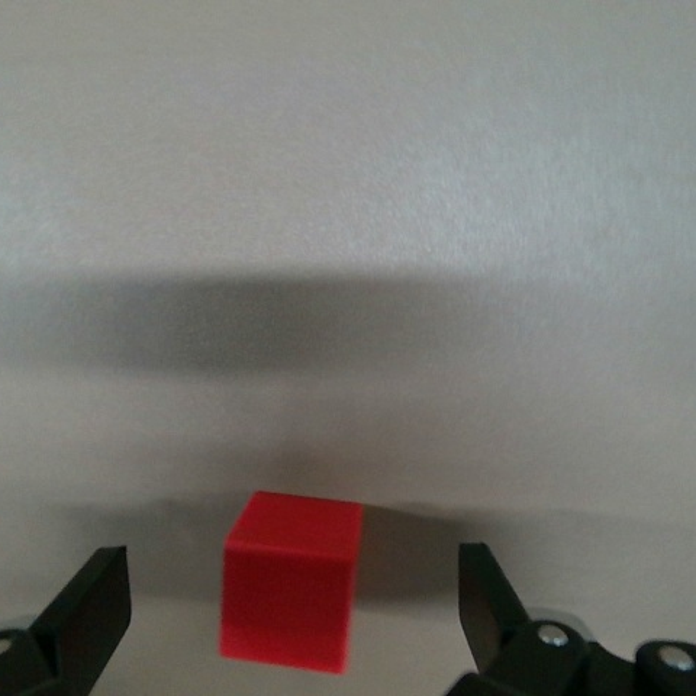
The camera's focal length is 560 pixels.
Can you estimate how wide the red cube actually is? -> About 0.034 metres across.
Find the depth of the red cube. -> The depth is 0.142 metres.
